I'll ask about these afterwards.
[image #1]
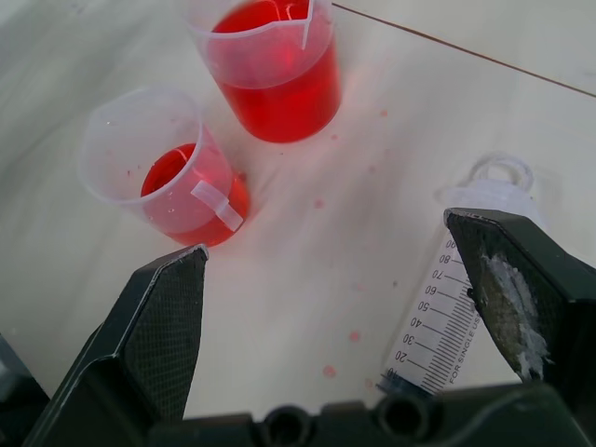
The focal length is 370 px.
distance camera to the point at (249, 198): 26cm
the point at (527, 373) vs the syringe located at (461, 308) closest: the point at (527, 373)
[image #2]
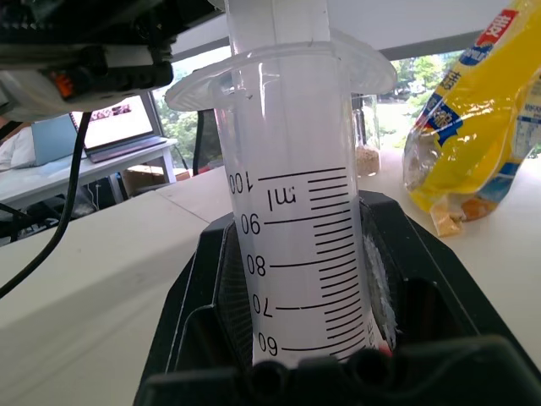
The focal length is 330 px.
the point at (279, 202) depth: 8cm
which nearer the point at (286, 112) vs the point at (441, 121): the point at (286, 112)
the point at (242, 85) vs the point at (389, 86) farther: the point at (389, 86)
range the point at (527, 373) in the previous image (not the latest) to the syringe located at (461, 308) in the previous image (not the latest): 14cm
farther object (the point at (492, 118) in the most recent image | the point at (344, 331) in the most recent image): the point at (492, 118) in the most recent image
